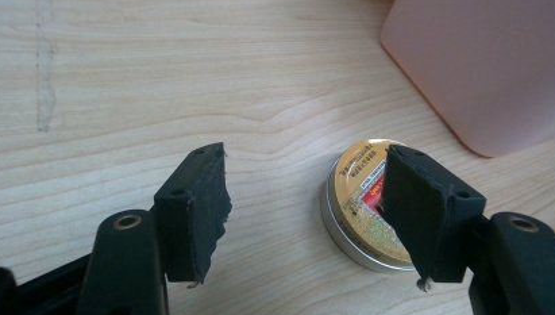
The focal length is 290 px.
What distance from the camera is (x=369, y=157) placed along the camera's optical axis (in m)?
0.162

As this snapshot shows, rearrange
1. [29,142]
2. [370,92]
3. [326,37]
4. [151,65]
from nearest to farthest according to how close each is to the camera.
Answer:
[29,142] → [151,65] → [370,92] → [326,37]

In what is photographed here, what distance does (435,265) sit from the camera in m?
0.078

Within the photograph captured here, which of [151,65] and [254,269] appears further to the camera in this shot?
[151,65]

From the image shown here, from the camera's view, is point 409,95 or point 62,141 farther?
point 409,95

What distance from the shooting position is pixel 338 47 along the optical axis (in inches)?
9.96

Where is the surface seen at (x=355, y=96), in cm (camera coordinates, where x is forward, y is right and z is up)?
(22.3, 6.0, 4.6)

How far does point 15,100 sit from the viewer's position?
16.7 cm

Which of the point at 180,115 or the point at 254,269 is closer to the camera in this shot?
the point at 254,269

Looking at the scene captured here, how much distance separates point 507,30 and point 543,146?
0.121m

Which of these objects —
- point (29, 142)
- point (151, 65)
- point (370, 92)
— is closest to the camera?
point (29, 142)

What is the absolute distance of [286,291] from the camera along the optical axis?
0.139 meters

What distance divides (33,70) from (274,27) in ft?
0.575

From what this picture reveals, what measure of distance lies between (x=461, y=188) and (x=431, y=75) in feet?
0.589

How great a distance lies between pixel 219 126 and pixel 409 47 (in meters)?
0.168

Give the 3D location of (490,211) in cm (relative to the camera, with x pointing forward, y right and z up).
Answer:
(18.8, 13.8, -3.5)

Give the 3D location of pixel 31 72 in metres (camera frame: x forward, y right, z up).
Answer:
(0.180, -0.152, 0.053)

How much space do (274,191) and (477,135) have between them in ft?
0.490

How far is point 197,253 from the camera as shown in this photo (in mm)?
75

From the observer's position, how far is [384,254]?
13.4 cm

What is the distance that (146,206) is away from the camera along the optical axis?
149 millimetres

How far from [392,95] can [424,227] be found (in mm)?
173

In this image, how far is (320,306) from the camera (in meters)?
0.138
